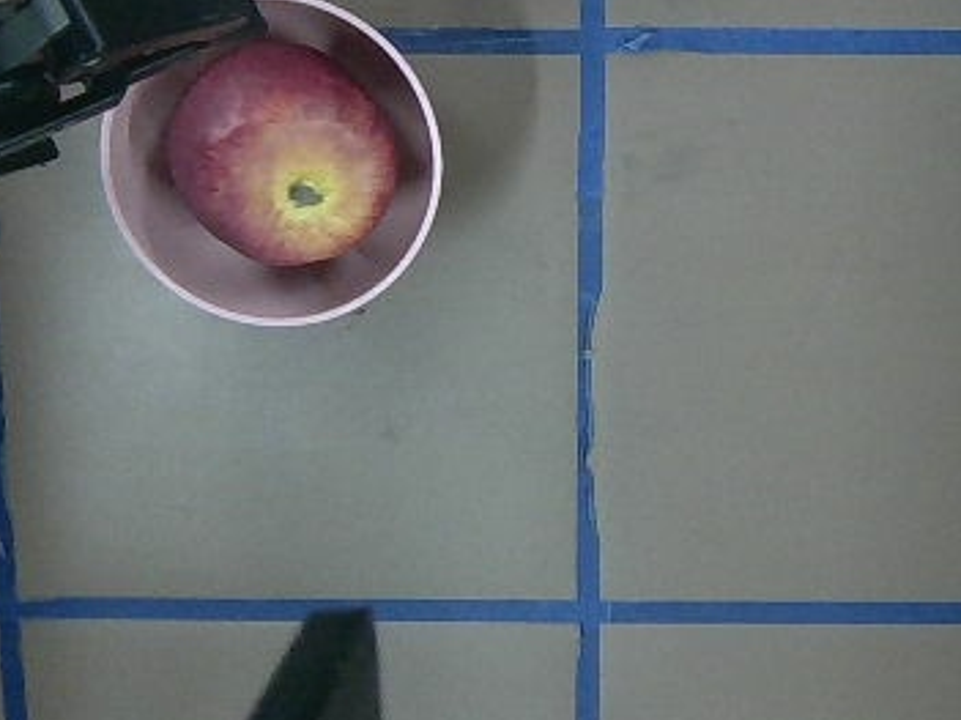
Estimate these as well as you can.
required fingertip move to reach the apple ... 0.149 m left / 0.038 m up / 0.288 m forward
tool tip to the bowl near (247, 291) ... 0.354 m
